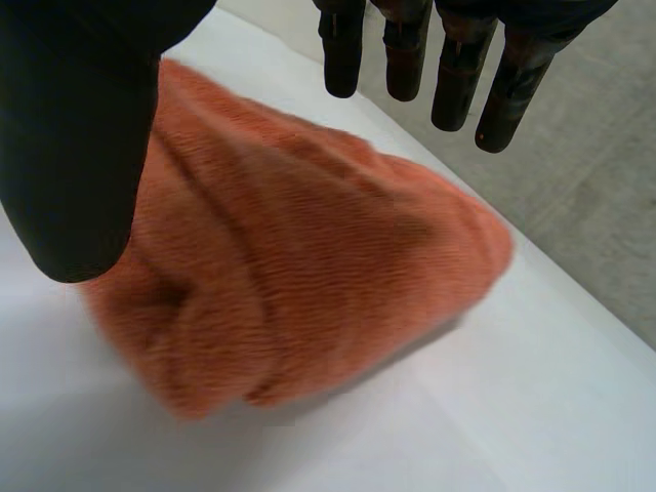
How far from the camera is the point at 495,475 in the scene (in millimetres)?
187

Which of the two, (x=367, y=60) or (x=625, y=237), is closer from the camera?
(x=625, y=237)

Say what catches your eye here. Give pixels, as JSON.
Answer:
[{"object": "towel", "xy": [309, 278]}]

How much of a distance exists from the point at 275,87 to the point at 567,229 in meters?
0.501

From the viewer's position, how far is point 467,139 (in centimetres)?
74.3

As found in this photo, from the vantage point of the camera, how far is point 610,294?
0.605m

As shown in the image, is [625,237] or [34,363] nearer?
[34,363]

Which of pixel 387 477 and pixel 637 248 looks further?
pixel 637 248

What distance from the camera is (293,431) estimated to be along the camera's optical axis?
14.8 cm

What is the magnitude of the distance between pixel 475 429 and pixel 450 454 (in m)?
0.028

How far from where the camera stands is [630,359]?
46.2cm

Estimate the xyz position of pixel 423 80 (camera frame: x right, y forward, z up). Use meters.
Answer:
(0.197, 0.796, 0.321)

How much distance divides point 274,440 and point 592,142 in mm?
679

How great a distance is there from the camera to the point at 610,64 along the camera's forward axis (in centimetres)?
60.0

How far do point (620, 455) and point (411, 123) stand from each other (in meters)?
0.672

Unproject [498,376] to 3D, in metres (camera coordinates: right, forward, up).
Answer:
(0.111, 0.255, -0.085)

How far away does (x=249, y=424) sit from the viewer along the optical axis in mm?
144

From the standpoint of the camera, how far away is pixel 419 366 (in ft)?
0.712
